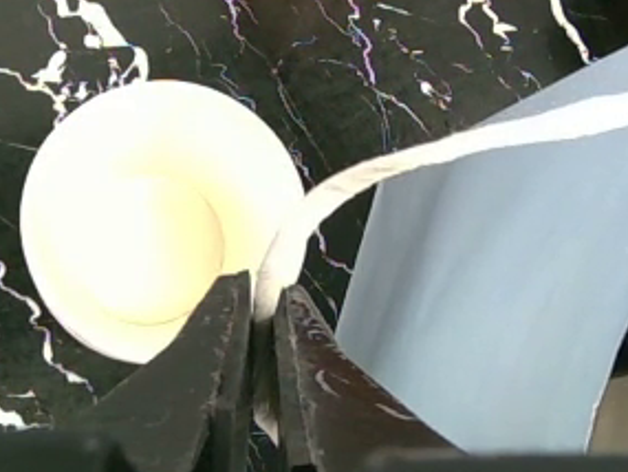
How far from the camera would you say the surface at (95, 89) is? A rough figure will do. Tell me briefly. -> The estimated depth of the surface at (95, 89) from the camera is 40 centimeters.
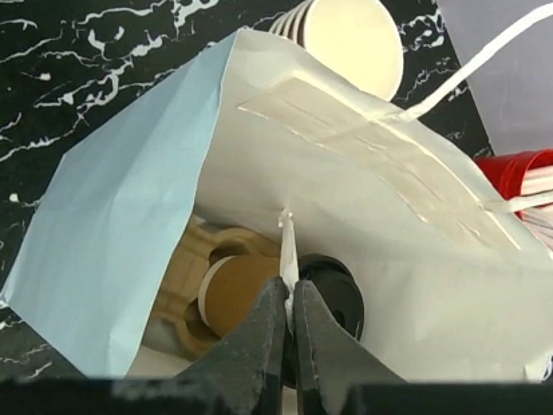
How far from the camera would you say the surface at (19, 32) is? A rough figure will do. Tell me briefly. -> The estimated depth of the surface at (19, 32) from the camera is 38 centimeters.
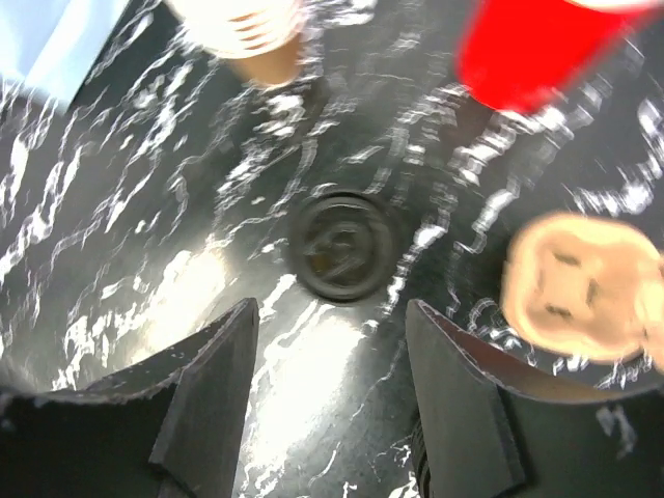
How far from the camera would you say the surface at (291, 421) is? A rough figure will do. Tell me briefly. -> The estimated depth of the surface at (291, 421) from the camera is 39 centimeters.
